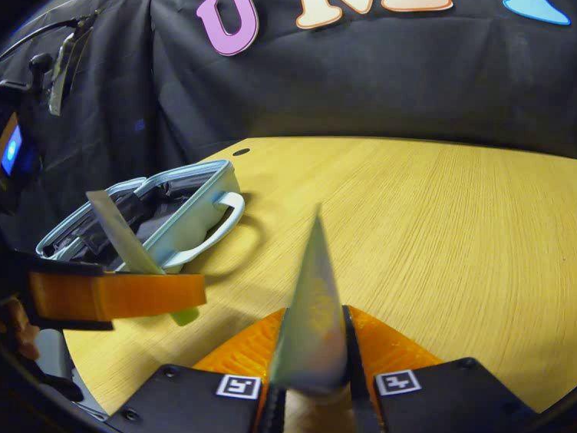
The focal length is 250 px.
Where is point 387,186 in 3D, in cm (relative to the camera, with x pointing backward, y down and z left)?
(-34.9, -5.2, -15.0)

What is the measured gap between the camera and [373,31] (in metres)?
0.35

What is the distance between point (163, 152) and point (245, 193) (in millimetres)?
702

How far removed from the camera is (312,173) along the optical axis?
1.482 feet

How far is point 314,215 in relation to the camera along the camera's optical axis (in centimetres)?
33.4

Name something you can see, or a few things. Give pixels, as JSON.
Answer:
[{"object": "green tube", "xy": [315, 313]}]

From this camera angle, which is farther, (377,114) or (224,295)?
(377,114)

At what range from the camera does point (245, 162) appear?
604mm

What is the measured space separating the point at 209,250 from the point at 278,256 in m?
0.11

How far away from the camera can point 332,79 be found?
1.583 ft

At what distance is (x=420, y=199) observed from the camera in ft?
0.98

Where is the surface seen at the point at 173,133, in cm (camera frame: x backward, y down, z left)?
(-90.0, -38.3, 49.3)

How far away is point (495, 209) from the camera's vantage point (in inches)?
9.09

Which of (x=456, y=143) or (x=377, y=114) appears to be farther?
(x=377, y=114)

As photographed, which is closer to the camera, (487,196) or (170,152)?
(487,196)

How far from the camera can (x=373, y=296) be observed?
201 millimetres

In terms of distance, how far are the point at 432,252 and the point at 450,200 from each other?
0.11m

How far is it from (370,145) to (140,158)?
883mm
